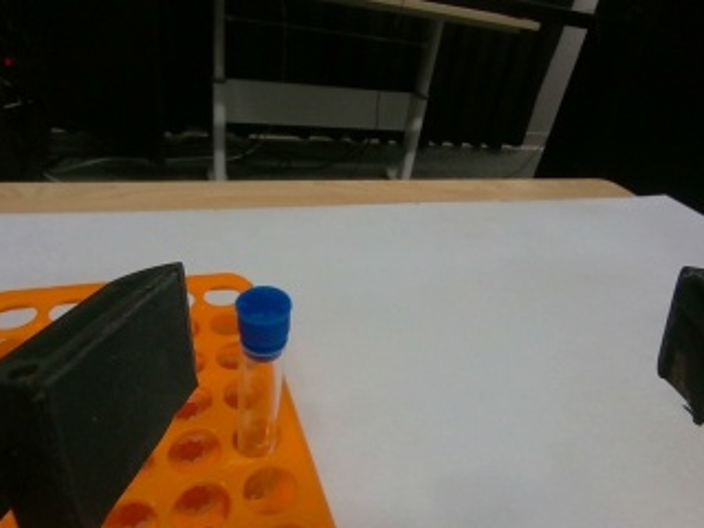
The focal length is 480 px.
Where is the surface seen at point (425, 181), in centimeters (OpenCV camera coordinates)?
(9.4, -10.4, 59.9)

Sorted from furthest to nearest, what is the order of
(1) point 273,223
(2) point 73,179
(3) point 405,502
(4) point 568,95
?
(2) point 73,179 → (4) point 568,95 → (1) point 273,223 → (3) point 405,502

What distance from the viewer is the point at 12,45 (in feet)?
5.51

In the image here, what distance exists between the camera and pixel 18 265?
1.067 ft

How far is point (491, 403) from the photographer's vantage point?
280mm

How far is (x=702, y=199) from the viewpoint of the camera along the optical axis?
3.512ft

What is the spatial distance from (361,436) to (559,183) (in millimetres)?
557

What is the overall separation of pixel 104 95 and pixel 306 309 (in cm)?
164.7

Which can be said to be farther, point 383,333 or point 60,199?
point 60,199

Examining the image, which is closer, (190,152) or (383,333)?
(383,333)

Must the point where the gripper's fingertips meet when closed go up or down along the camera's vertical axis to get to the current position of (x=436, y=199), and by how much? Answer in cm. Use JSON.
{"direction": "up", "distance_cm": 8.4}

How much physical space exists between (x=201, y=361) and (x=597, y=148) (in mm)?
1472

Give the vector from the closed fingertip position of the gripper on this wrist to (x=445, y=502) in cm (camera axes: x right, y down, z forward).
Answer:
(2.8, 10.6, 11.1)

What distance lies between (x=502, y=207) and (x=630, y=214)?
0.18 metres

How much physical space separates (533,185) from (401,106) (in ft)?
4.45

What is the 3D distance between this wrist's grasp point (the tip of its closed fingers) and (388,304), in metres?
0.23

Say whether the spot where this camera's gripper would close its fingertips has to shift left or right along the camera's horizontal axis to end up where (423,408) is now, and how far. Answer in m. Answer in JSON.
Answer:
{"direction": "right", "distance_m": 0.024}

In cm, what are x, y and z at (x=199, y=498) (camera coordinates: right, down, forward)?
(-5.2, 8.1, 16.7)

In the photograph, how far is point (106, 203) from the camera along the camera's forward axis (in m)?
0.44

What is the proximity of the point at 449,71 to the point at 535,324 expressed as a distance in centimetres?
222.1

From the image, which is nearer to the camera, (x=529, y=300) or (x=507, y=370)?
(x=507, y=370)

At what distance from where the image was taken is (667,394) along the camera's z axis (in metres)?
0.30

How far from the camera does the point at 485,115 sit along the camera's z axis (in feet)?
8.29

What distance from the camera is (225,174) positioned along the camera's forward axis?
1.90m

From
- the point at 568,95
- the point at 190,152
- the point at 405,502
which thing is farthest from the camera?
the point at 190,152

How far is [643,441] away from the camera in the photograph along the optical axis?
0.27m

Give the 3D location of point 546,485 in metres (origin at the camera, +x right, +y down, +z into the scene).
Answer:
(0.100, 0.113, 0.238)
